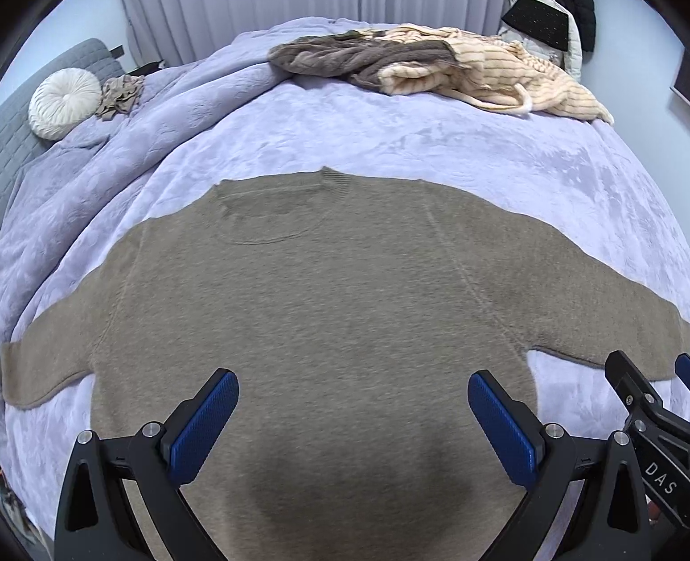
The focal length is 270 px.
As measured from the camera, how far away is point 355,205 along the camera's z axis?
0.880 feet

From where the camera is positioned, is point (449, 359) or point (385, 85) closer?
point (449, 359)

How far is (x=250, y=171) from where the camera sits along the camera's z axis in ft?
0.99

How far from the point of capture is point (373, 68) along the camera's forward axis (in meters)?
0.37

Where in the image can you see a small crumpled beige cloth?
(122,94)

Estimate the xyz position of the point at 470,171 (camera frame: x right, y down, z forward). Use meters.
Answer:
(0.145, -0.129, 0.282)

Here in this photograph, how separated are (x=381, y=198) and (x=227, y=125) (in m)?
0.31

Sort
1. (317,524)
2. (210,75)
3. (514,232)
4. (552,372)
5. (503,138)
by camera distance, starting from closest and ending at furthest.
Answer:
(317,524)
(552,372)
(514,232)
(503,138)
(210,75)

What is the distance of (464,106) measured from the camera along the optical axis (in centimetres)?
37.2

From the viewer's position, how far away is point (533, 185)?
0.27 meters

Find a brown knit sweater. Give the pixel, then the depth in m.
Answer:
[314, 322], 0.214 m

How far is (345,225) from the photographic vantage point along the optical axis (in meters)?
0.26

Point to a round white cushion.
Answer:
(64, 103)

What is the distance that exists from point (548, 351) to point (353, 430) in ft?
0.57

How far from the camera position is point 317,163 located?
30.3 cm

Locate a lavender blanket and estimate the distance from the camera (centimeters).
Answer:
(438, 148), 30.0 centimeters

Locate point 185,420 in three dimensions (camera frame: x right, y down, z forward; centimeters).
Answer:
(-5.0, 4.3, 6.7)

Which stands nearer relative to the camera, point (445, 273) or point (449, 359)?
point (449, 359)

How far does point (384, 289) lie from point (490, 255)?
10.3 cm

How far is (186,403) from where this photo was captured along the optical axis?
0.08 metres

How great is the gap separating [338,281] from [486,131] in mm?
302
